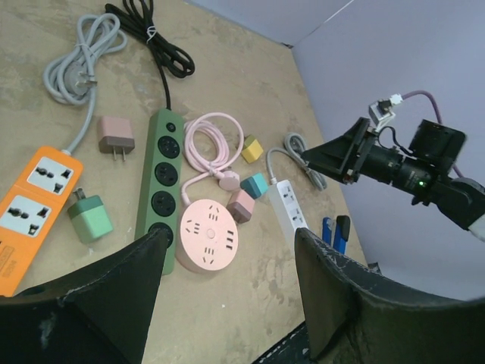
**Question:** Would the green power strip be cut away before the middle if you cropped the photo bit by bit from its left side?
**Answer:** yes

**Question:** If the photo is rotated 90 degrees clockwise, which ends up farther right: the round pink socket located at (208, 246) or the yellow plug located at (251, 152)?
**Answer:** the yellow plug

**Question:** Which would less easily pass through a narrow gap, the round pink socket or the teal adapter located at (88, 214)?
**Answer:** the round pink socket

**Question:** Tap the round pink socket on its right side, camera view. Does the round pink socket end up closer or farther, relative to the teal adapter?
**Answer:** closer

**Question:** If this photo were mirrored side-to-side, on which side of centre would the green power strip be: right or left?
**Answer:** right

**Question:** Would a camera move just long enough to touch the yellow plug be too short to touch the green power strip?
**Answer:** no

